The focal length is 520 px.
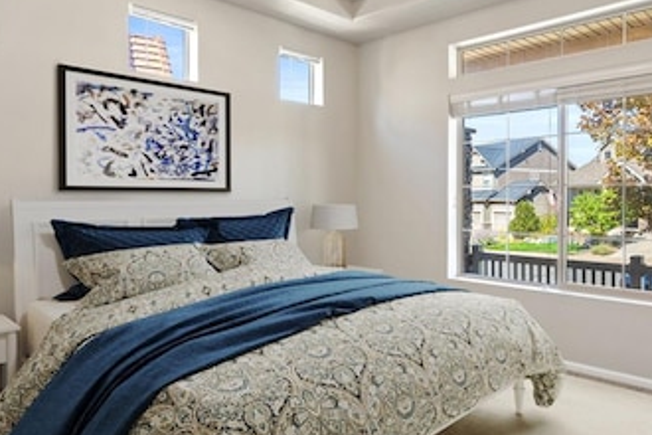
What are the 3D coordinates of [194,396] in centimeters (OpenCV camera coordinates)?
(-35, 51, 160)

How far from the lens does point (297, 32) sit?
457 cm

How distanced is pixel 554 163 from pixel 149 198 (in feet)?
9.42

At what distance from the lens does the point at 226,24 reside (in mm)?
4187

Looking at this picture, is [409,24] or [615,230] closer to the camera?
[615,230]

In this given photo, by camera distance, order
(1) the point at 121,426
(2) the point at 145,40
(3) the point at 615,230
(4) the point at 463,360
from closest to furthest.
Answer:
(1) the point at 121,426 → (4) the point at 463,360 → (3) the point at 615,230 → (2) the point at 145,40

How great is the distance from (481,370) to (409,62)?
3066mm

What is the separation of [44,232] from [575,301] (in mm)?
3365

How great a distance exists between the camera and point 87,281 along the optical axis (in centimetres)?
304

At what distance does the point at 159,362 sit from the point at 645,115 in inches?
122

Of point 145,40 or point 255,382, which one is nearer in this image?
point 255,382

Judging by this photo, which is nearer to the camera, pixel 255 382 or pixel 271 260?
pixel 255 382

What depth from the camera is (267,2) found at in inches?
162

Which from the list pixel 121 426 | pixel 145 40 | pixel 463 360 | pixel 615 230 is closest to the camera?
pixel 121 426

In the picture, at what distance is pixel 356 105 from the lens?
501 centimetres

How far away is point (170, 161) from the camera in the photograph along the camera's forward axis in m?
3.93

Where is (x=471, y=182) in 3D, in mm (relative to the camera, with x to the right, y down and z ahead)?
(1244, -293, 4225)

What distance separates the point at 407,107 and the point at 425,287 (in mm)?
2292

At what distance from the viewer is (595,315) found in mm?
3270

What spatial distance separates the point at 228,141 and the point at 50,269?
1.44 metres

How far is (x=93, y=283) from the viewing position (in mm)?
3019

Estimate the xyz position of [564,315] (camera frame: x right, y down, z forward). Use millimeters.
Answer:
(1705, 699, 3458)

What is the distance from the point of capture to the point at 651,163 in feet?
9.96
